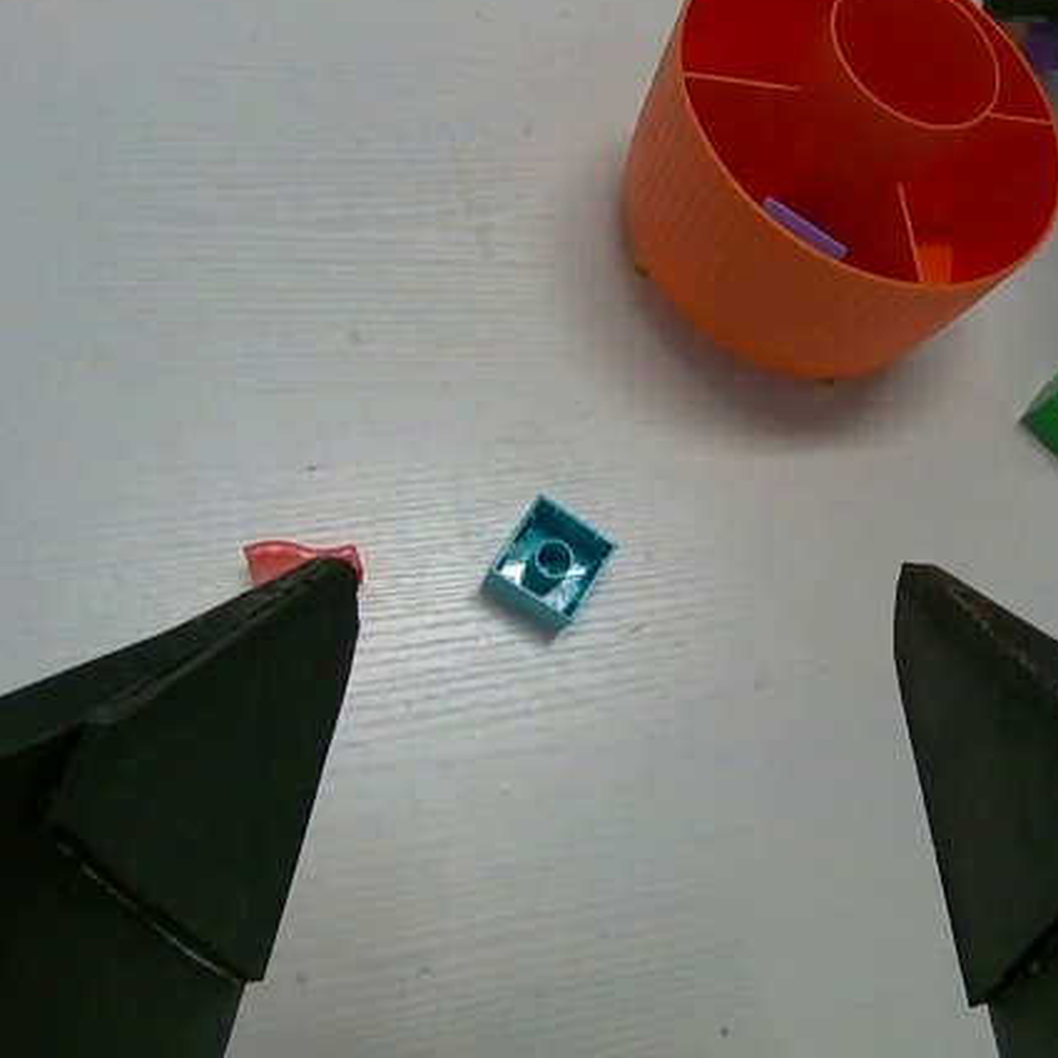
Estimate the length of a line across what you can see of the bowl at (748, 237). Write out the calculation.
Physical size: about 14.6 cm
Opposite edges: (651, 89), (1041, 245)
Size in the image = sqrt((1041 - 651)^2 + (245 - 89)^2) = 420 px
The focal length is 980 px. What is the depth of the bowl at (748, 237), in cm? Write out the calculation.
Distance from the camera = focal length * physical size / size in the image = 980 * 14.6 / 420 = 34.1 cm
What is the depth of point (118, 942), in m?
0.086
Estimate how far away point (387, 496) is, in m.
0.334
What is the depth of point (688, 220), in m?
0.332
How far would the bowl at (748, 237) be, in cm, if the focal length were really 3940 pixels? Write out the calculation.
Distance from the camera = focal length * physical size / size in the image = 3940 * 14.6 / 420 = 137.0 cm
